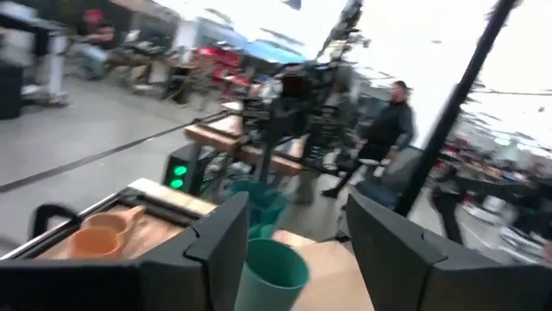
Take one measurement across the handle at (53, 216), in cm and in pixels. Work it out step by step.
True size ≈ 9.1 cm
Edges: (31, 223), (73, 211)
Size in pixels = √((73 − 31)² + (223 − 211)²) = 44 px
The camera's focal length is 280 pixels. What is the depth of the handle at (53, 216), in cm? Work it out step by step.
Depth = focal length × true size ÷ size in pixels = 280 × 9.1 ÷ 44 = 57.9 cm
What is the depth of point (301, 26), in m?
4.781
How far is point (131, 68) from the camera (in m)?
5.422
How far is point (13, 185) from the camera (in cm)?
199.6
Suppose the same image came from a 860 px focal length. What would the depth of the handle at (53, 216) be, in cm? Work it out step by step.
Depth = focal length × true size ÷ size in pixels = 860 × 9.1 ÷ 44 = 177.9 cm
